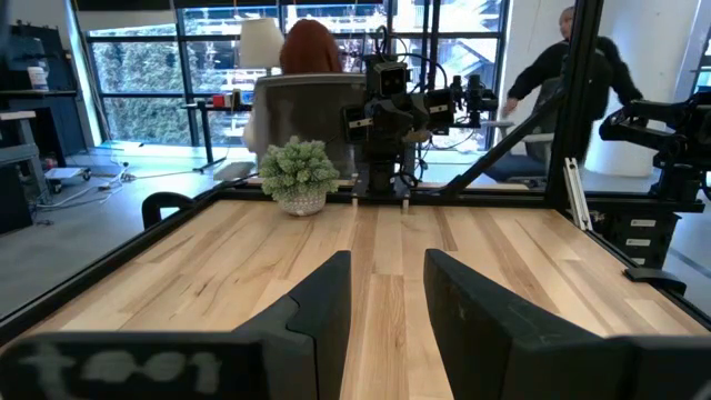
Give the depth of pixel (497,366) relative to the camera. Measure in millimeters.
64 millimetres.

Depth comparison between pixel (168,147) and pixel (373,376): which is farther?
Pixel (168,147).

What's the distance to pixel (639,286) from the camera position in millimeters?
471 millimetres.

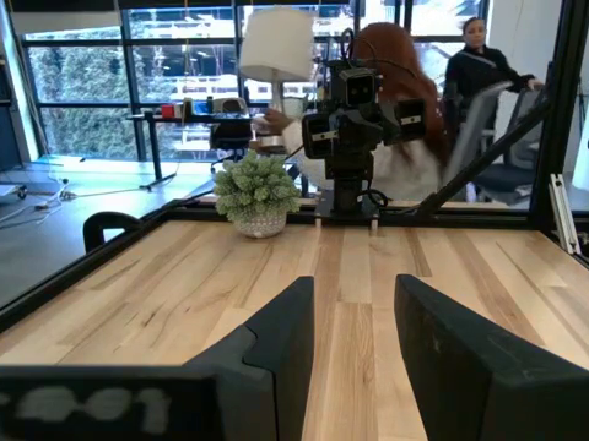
Give the depth of pixel (152,128) relative to the camera. Measure in millimeters.
4217 millimetres.

Depth comparison between pixel (432,346) and pixel (177,306): which is farther?
Pixel (177,306).

What's the distance to pixel (138,48) from the camera position in millimeters?
4261 millimetres.

